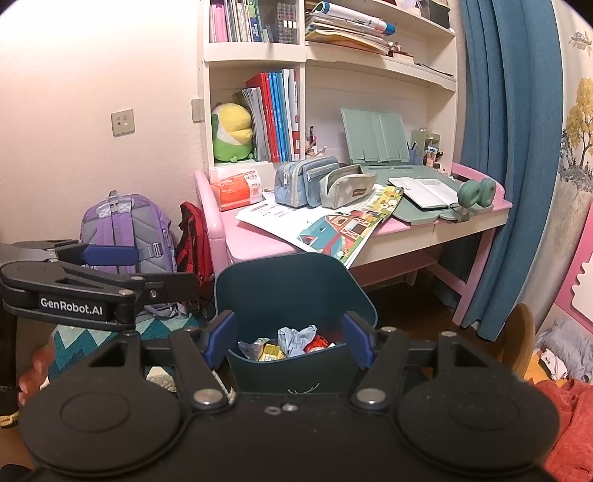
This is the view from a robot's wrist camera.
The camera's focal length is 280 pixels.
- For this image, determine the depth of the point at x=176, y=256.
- About 35.2 in from the camera.
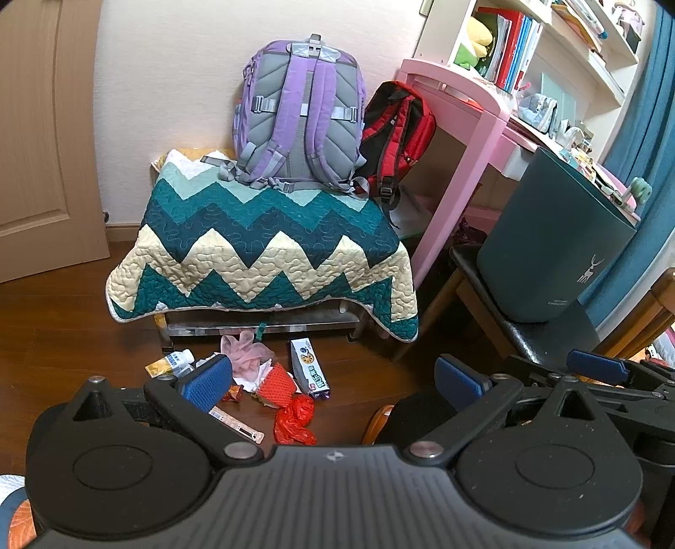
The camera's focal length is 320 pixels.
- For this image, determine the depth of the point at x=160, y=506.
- About 1.5 in from the camera.
